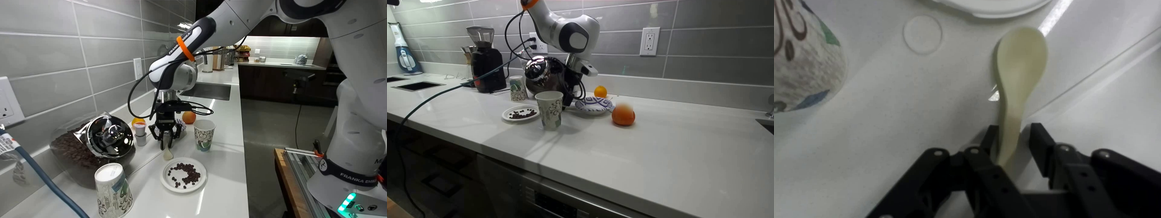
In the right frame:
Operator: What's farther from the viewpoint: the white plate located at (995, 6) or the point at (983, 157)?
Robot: the white plate located at (995, 6)
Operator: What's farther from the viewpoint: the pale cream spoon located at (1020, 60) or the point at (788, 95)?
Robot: the pale cream spoon located at (1020, 60)
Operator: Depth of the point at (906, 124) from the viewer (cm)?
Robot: 16.5 centimeters
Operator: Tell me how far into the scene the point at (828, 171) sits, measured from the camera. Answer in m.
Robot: 0.160 meters
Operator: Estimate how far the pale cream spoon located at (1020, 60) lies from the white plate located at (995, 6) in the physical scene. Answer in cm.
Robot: 4.1 centimeters
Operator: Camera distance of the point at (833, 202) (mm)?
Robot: 161 millimeters
